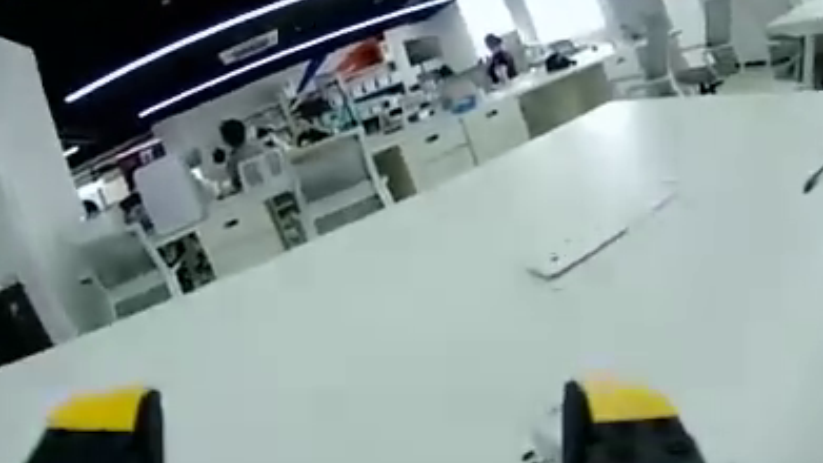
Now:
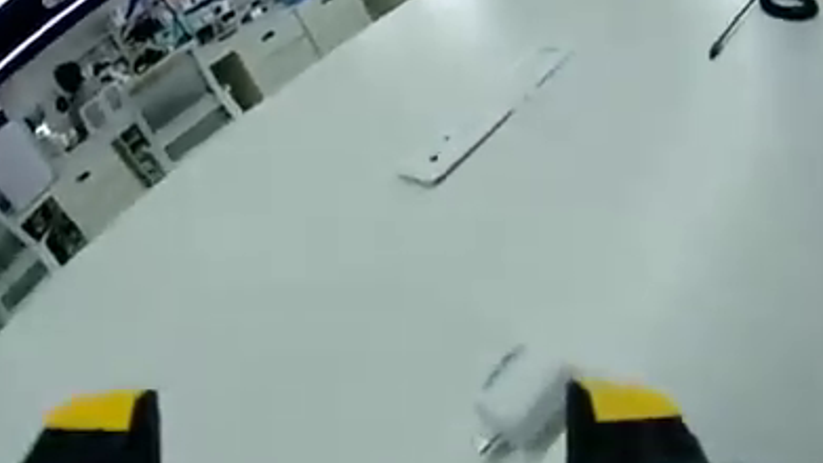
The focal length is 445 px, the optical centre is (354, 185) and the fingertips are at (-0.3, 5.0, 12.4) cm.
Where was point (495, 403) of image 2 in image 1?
[549, 429]
